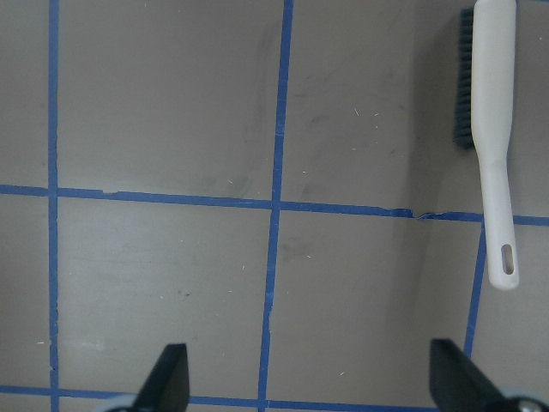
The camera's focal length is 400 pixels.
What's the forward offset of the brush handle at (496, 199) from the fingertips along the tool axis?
22.4 centimeters
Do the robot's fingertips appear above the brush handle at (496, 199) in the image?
no
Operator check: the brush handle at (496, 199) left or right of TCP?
right
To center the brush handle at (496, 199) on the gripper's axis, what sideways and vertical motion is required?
19.4 centimeters to the right, 4.2 centimeters up
